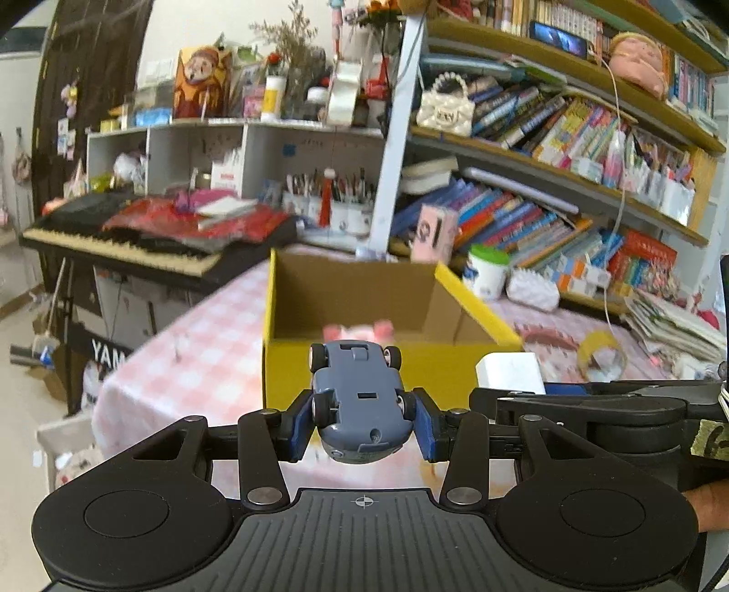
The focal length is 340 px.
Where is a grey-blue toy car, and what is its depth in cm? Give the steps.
Position in the image: (363, 412)
Endpoints: (312, 404), (414, 398)
Apparent size = √((414 - 312)² + (404 - 398)²) = 102 px
Actual size ≈ 4.0 cm
Distance = focal length · actual size / apparent size = 340 · 4.0 / 102 = 13.3 cm
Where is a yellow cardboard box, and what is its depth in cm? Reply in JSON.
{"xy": [446, 329], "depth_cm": 45.6}
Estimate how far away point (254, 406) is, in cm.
33.7
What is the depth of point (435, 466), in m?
0.305
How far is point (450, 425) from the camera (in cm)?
10.3
